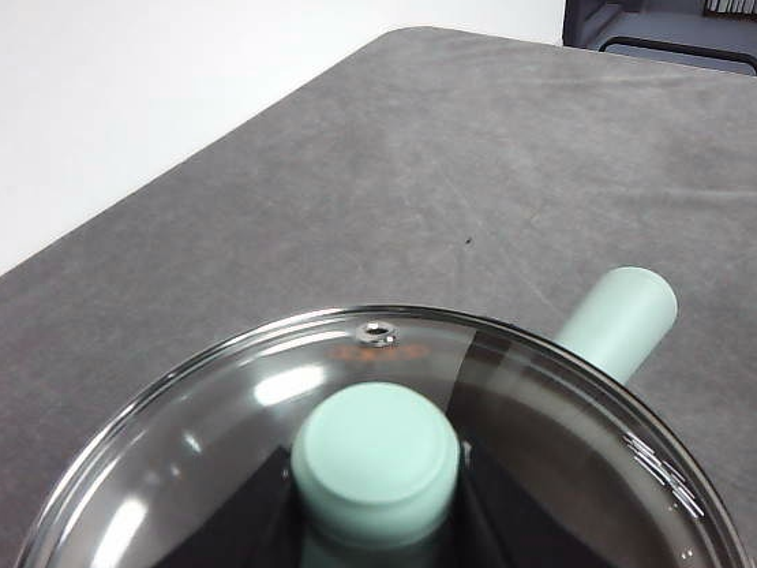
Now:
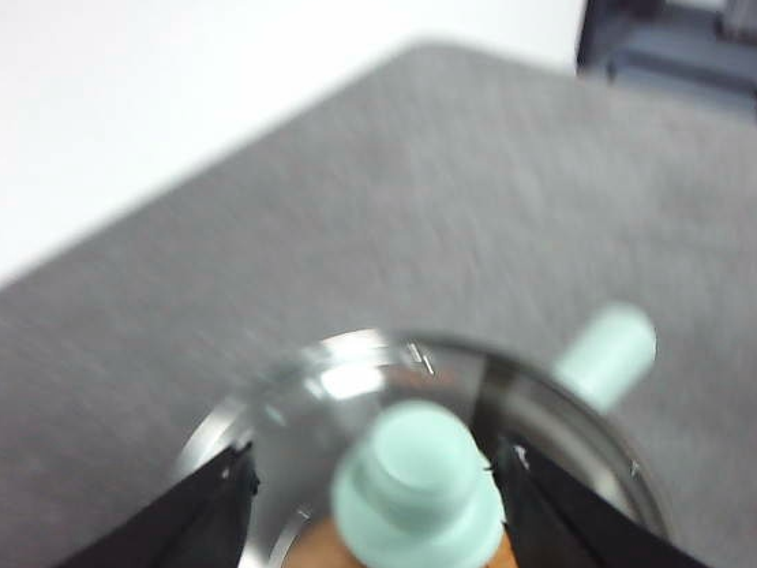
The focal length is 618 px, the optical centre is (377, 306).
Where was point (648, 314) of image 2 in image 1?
[663, 277]
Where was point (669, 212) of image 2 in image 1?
[676, 174]
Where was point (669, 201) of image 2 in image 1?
[675, 163]
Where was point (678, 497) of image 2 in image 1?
[721, 486]
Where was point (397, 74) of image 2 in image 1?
[373, 63]
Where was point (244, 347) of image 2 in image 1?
hidden
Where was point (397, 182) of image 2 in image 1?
[378, 170]
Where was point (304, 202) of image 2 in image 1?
[279, 199]
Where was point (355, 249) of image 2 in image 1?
[335, 242]
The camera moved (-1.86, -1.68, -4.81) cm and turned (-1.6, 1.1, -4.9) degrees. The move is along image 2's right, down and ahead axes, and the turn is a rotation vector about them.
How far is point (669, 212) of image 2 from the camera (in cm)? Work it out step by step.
Match in image 1: (676, 174)
Lens distortion: small
With the camera's turn undone = (676, 174) rotated by (1.6, -1.1, 4.9) degrees = (674, 183)
Shift in y = 183 - 212 = -29 px
Pixels from centre = 183 - 306 = -123 px
Depth = (focal length · move down - pixels from centre · move ahead) / shift = (618 · (-1.68) - (-123) · (-4.81)) / (-29) = (-1038.24 - 591.63) / (-29) = -1629.87 / (-29) = 56.2 cm
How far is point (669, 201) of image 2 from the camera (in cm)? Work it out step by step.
Match in image 1: (675, 163)
Lens distortion: small
With the camera's turn undone = (675, 163) rotated by (1.6, -1.1, 4.9) degrees = (674, 172)
Shift in y = 172 - 201 = -29 px
Pixels from centre = 172 - 306 = -134 px
Depth = (focal length · move down - pixels from centre · move ahead) / shift = (618 · (-1.68) - (-134) · (-4.81)) / (-29) = (-1038.24 - 644.54) / (-29) = -1682.78 / (-29) = 58.0 cm
